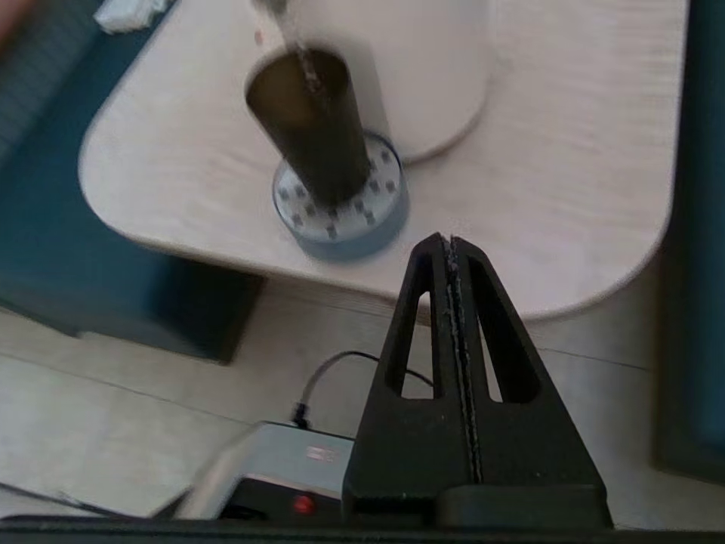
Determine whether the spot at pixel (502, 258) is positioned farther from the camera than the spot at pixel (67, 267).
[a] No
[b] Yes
a
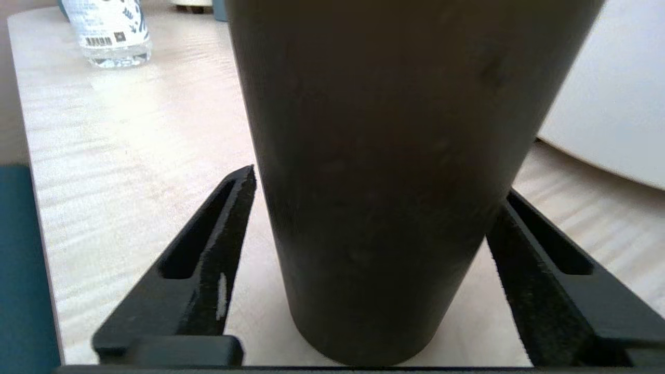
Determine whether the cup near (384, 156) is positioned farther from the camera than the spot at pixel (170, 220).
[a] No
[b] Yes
a
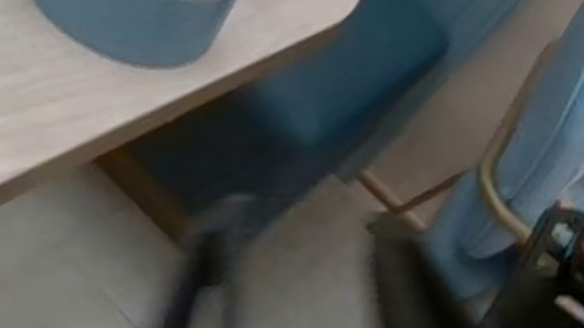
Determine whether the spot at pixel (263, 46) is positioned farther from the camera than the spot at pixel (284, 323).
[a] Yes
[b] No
b
